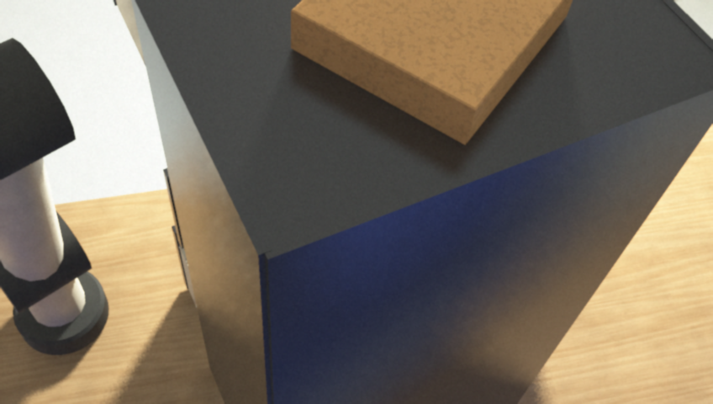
Input: How far do you reckon the spot at pixel (277,268) is from the spot at pixel (607,6), in centimeters? Round it. Spell it out.
Output: twenty-six centimetres
Input: Estimate how far from the lens the spot at pixel (186,13) is. I need it in centimeters. Round it. Spell it out.
Output: forty-four centimetres
Input: What's the distance from my viewpoint to the spot at pixel (70,295), in centimeters? Round it. Spell it out.
Output: eighty-five centimetres
